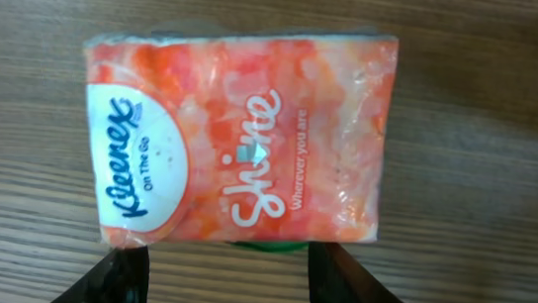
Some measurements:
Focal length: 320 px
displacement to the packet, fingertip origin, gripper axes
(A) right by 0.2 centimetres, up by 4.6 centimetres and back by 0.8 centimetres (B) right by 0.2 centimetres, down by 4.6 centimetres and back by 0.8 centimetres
A

